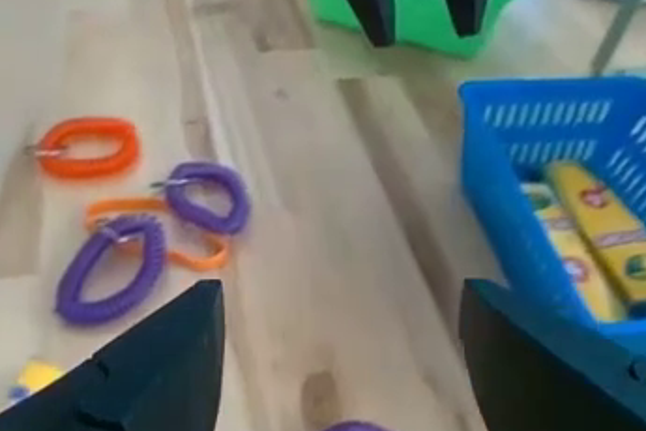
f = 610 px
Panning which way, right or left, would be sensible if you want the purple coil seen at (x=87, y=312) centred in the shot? Left
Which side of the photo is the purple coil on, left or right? Left
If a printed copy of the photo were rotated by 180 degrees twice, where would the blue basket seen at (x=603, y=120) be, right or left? Right
